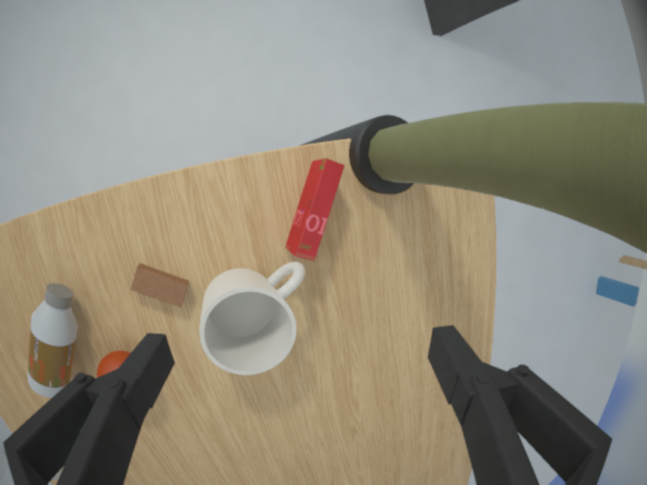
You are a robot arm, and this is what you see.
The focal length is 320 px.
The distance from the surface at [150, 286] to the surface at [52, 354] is 5 inches.
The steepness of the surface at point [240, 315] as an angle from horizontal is 0 degrees.
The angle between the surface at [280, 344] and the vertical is 2 degrees.
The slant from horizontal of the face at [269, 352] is 88 degrees.
